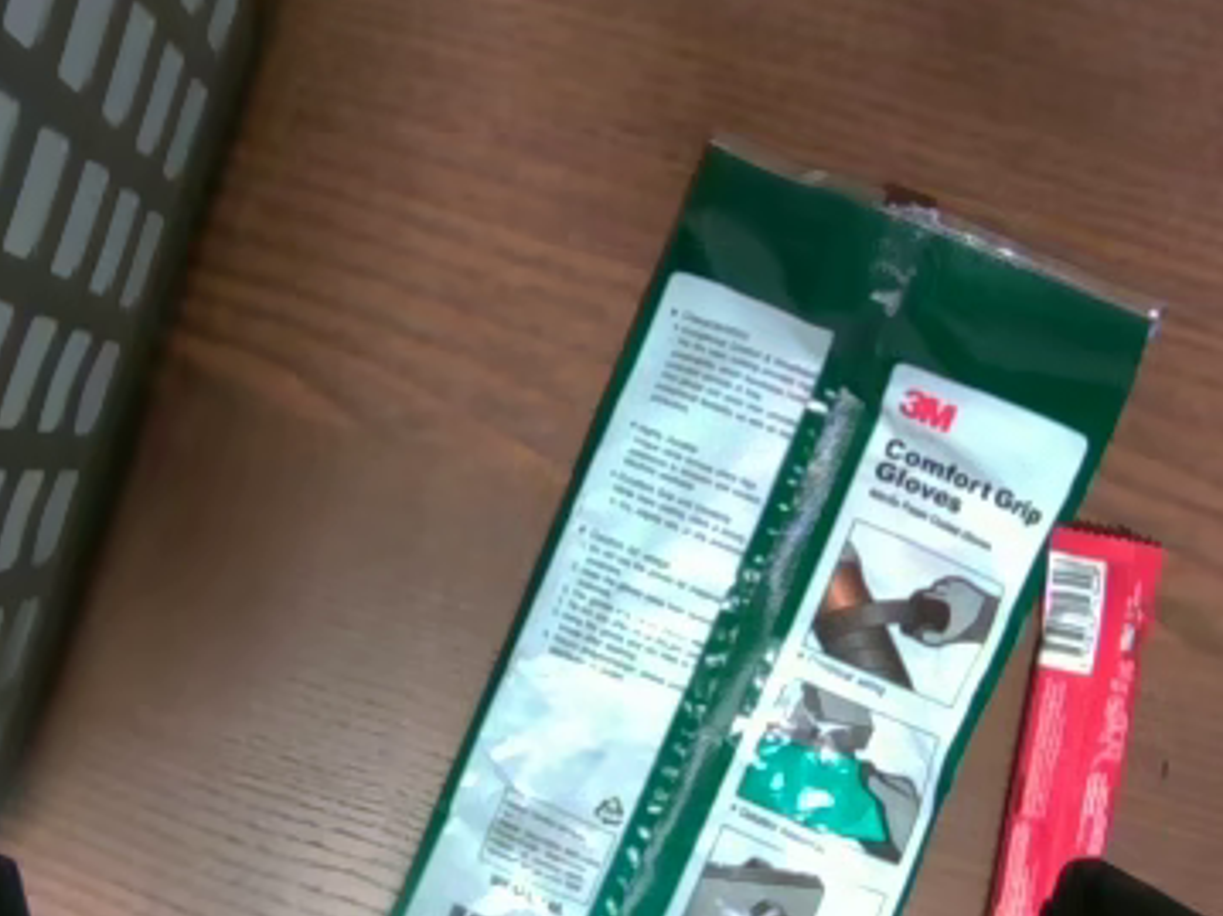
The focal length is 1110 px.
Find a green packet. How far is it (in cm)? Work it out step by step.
Pixel: (867, 393)
Edge pixels: (526, 603), (948, 776)
Apparent size = sqrt((948 - 526)^2 + (776 - 603)^2) = 456 px
Actual size: about 13.2 cm
Distance from the camera = focal length * actual size / apparent size = 1110 * 13.2 / 456 = 32.1 cm
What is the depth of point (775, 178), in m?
0.33
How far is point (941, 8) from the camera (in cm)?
32.5
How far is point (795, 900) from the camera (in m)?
0.31
